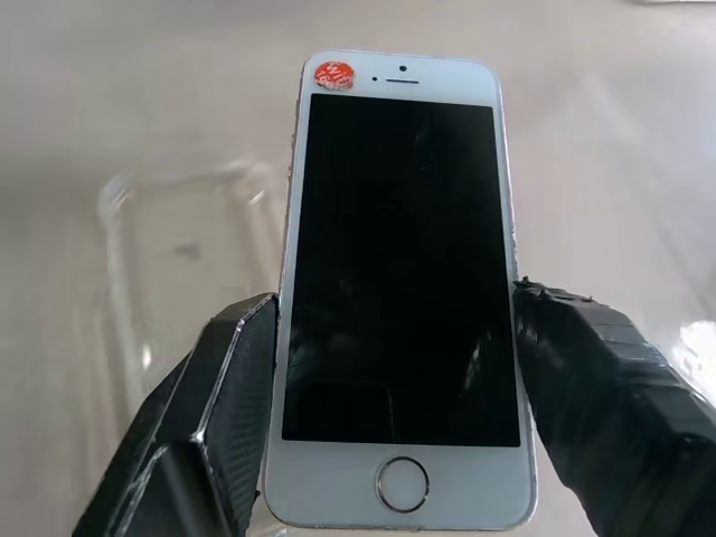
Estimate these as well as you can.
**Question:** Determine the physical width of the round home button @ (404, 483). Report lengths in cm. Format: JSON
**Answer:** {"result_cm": 1.0}

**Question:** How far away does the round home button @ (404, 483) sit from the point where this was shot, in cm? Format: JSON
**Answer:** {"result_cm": 8.6}

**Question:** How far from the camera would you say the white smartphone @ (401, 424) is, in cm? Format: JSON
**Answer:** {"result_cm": 9.0}

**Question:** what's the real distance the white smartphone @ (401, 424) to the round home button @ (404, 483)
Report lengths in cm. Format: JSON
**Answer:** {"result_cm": 1.1}

